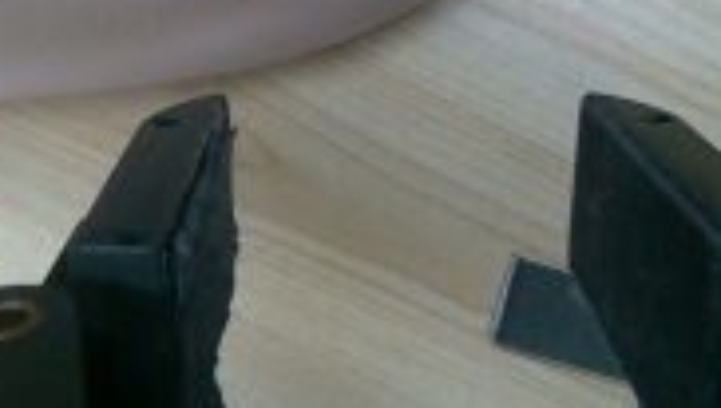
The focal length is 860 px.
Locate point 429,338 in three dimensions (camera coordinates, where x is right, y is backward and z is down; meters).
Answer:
(0.016, -0.204, 0.030)

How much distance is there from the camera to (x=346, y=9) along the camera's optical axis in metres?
0.174

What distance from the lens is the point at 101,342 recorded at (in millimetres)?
76

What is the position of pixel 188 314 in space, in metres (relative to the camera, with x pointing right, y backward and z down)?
(-0.016, -0.079, 0.010)

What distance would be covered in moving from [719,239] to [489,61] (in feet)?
0.443

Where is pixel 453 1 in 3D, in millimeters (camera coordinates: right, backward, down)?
(22, -203, -48)

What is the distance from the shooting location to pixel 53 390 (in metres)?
0.063

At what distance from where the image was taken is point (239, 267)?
0.200m

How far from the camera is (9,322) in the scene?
0.235 ft

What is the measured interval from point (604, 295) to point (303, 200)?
110 mm

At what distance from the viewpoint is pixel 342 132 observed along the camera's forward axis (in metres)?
0.201

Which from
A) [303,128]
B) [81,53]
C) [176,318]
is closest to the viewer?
[176,318]

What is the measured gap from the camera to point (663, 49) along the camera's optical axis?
208mm

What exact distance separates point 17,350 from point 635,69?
0.174m

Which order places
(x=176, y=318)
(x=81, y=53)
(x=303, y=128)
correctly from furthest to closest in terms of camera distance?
(x=303, y=128)
(x=81, y=53)
(x=176, y=318)

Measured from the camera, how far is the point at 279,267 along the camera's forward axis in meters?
0.200

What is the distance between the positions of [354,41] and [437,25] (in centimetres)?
2.0

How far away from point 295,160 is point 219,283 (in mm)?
108

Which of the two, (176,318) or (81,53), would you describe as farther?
(81,53)

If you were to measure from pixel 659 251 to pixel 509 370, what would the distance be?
0.126m

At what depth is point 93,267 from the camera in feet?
0.243

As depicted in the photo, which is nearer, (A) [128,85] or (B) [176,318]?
(B) [176,318]
